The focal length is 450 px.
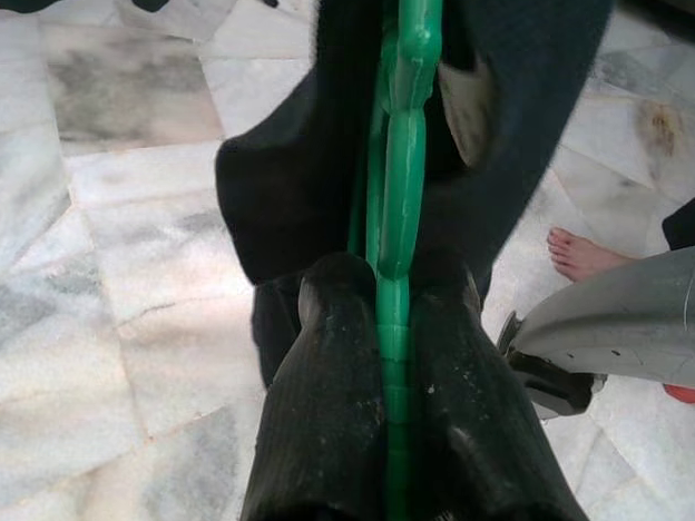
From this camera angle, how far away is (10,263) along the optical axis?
0.76 metres

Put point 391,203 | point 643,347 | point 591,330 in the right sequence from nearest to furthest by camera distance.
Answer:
point 391,203 → point 643,347 → point 591,330

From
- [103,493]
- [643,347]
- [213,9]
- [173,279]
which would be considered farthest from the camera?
[213,9]

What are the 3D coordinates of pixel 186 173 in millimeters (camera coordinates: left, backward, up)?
(308, -858, 168)

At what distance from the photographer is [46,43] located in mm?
946

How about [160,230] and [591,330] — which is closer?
[591,330]

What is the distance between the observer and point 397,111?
0.07 metres

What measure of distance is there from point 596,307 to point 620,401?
24.40 inches

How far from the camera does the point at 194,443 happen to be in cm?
67.4

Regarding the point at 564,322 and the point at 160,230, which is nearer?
the point at 564,322

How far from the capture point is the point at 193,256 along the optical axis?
2.601 ft

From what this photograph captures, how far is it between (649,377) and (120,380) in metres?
0.70

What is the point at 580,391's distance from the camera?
14.65 inches

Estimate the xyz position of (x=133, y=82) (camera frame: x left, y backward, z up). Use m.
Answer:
(0.447, -0.928, 0.371)

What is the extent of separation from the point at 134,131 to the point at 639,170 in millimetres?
1092

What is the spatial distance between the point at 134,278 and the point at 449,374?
2.632ft

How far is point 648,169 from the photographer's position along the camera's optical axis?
1.01 m

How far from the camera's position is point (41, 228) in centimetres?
79.1

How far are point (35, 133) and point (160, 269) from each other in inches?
15.72

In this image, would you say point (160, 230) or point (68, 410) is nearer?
point (68, 410)

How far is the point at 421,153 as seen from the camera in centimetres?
6.9

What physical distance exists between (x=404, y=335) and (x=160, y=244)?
0.80 meters

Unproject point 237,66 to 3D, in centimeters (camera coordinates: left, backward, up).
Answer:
(23.8, -97.0, 42.2)
